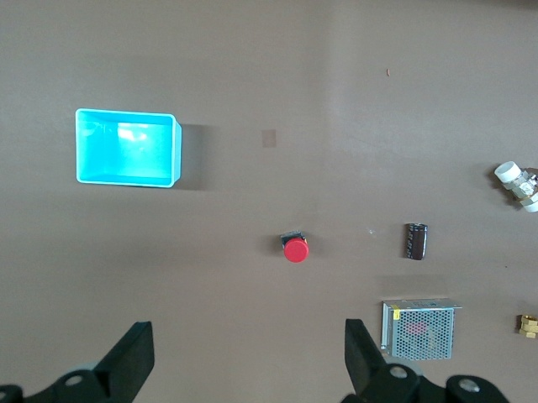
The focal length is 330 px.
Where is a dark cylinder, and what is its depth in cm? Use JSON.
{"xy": [416, 241], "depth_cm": 57.1}
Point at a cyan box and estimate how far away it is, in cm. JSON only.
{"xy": [128, 147], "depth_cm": 54.8}
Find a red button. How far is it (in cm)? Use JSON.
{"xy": [296, 250], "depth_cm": 50.8}
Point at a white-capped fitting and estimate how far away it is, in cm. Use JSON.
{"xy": [518, 184], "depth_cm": 55.1}
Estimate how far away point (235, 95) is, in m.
0.546
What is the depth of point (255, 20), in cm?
53.1
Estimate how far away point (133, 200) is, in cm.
56.1
